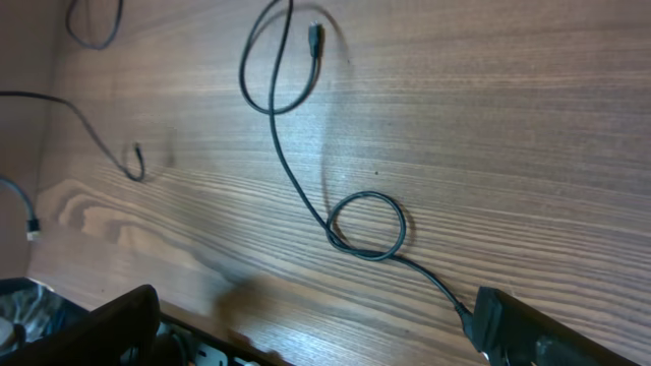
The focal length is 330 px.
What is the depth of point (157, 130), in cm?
55.6
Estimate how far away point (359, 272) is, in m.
0.374
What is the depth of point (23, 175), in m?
0.724
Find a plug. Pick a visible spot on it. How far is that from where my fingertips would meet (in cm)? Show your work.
Where the fingertips would meet: at (321, 303), depth ≈ 9.5 cm
Plug: at (315, 32), depth ≈ 40.9 cm
Ahead = object depth - fingertip depth = 40.9 - 9.5 = 31.4 cm
Right of the fingertips ≈ -0.8 cm
Down from the fingertips ≈ -22.2 cm
Distance = √(ahead² + right² + down²) = √(31.4² + (-0.8)² + (-22.2)²) = 38.5 cm
